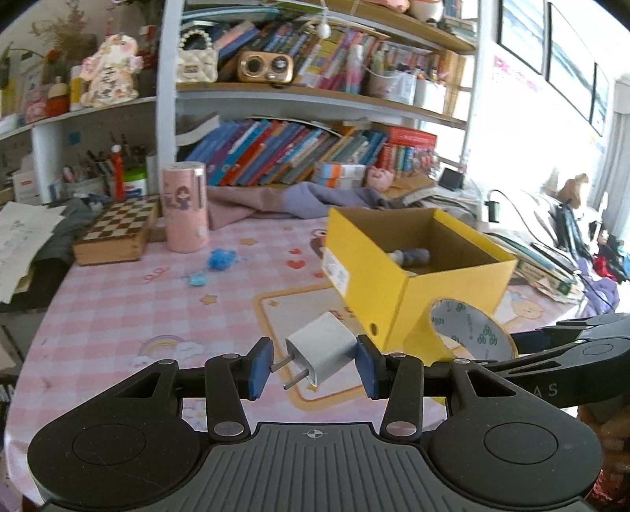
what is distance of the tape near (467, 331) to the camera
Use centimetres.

23.1cm

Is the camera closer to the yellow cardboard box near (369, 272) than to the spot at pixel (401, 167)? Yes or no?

Yes

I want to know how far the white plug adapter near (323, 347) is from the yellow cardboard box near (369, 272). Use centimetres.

25.7cm

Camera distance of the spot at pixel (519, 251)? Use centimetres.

61.4cm

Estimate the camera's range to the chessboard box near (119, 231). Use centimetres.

48.0cm

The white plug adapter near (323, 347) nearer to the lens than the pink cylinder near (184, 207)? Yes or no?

Yes

